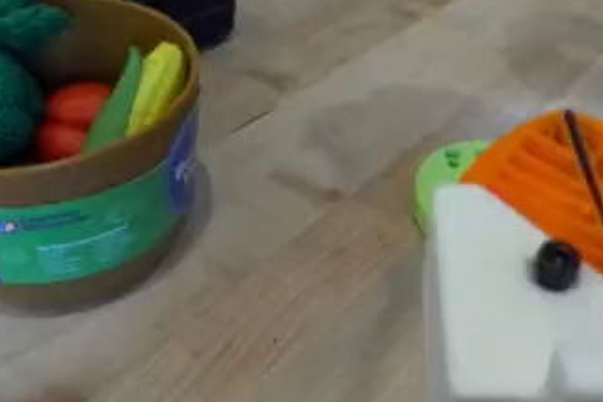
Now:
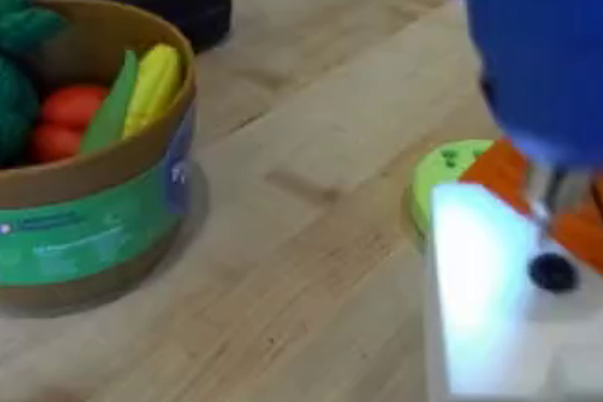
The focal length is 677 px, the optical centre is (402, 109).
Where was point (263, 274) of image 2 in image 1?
[266, 273]
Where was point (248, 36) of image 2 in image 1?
[252, 34]
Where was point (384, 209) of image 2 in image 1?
[387, 209]
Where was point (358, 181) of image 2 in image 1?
[361, 181]
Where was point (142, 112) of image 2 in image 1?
[145, 111]
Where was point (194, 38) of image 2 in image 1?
[198, 36]
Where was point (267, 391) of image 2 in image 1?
[269, 391]
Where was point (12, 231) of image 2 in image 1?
[16, 230]
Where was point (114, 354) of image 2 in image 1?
[117, 353]
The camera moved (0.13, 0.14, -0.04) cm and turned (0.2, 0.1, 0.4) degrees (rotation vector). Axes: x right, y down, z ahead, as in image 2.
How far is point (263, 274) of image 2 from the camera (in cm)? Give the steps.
Same point in image 1: (266, 273)
Lens distortion: small
With the camera's turn undone = (266, 273) rotated by (-0.2, -0.1, -0.4) degrees = (266, 277)
Parallax in x = 266 − 263 = 3 px, too small to triangulate
Depth ≈ 34.6 cm
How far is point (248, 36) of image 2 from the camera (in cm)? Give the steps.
Same point in image 1: (252, 34)
Lens distortion: small
With the camera's turn undone = (252, 34) rotated by (-0.2, -0.1, -0.4) degrees = (250, 37)
Parallax in x = 250 − 248 = 2 px, too small to triangulate
Depth ≈ 52.2 cm
